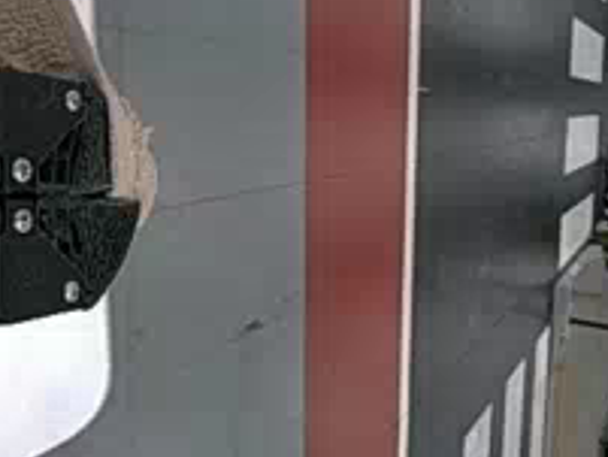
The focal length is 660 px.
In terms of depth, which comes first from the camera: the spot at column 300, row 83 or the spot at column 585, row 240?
Pretty sure it's the spot at column 300, row 83.
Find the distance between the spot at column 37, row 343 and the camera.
0.45 meters.
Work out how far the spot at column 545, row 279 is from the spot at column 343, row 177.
Roughly 3.96 meters.
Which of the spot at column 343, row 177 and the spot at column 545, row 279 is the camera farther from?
The spot at column 545, row 279.
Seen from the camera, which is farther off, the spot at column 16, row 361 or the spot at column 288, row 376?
I'd go with the spot at column 288, row 376.
